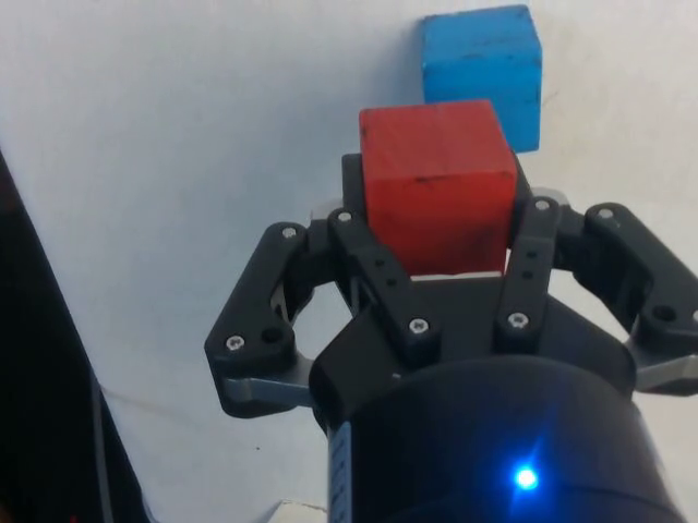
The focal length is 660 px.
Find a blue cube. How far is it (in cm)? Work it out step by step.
Pixel: (483, 53)
Edge pixels: (423, 78), (541, 78)
Apparent size = 541 - 423 = 118 px
True size: about 4.9 cm
Depth = focal length * true size / apparent size = 660 * 4.9 / 118 = 27.4 cm
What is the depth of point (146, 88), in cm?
35.3
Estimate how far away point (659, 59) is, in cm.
32.3
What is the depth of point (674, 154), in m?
0.36
